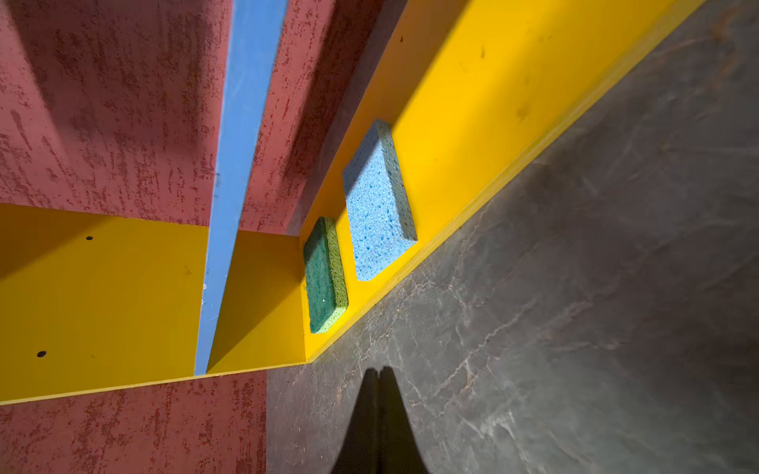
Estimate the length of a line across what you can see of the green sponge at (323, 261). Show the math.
Real size: about 12.1 cm
Edge pixels: (319, 218), (330, 327)
Size in pixels = sqrt((330 - 319)^2 + (327 - 218)^2) = 110 px
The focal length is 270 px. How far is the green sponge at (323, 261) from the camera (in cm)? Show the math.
Distance from the camera = focal length * real size / size in pixels = 270 * 12.1 / 110 = 29.7 cm
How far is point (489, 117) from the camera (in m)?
0.154
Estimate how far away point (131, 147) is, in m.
0.415
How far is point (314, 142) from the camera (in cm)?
48.6
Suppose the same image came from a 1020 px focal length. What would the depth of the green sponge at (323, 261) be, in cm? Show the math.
Distance from the camera = focal length * real size / size in pixels = 1020 * 12.1 / 110 = 112.2 cm
